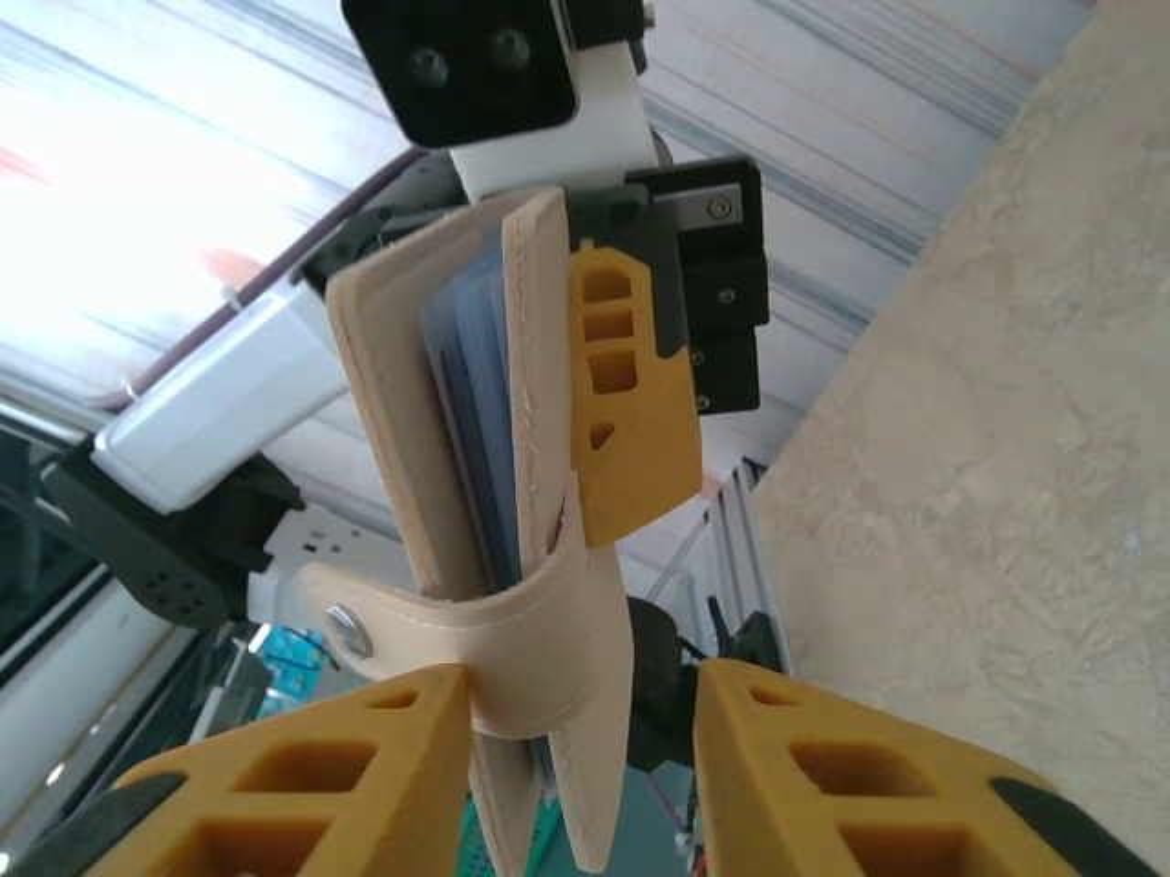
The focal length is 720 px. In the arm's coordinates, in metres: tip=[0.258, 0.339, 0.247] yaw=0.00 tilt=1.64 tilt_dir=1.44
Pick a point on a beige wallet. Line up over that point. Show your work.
Beige wallet: pixel (545, 644)
Spot straight below the gripper: (585, 693)
Error right in the image ≈ 0.003 m
Error up in the image ≈ 0.001 m
Image right, in the arm's axes = (cos(yaw), sin(yaw)) = (cos(0.00), sin(0.00)) = (1.000, 0.000)
Image up, in the arm's axes = (-sin(yaw), cos(yaw)) = (0.000, 1.000)
Move = error right × image right + error up × image up = 0.003 × (1.000, 0.000) + 0.001 × (0.000, 1.000) = (0.003, 0.001) m
New position = tip + move = (0.258, 0.339) + (0.003, 0.001) = (0.261, 0.340) m
Distance to move = √(0.003² + 0.001²) = 0.003 m
Lined up to begin with (within 0.02 m)? 0.003 < 0.02, so yes
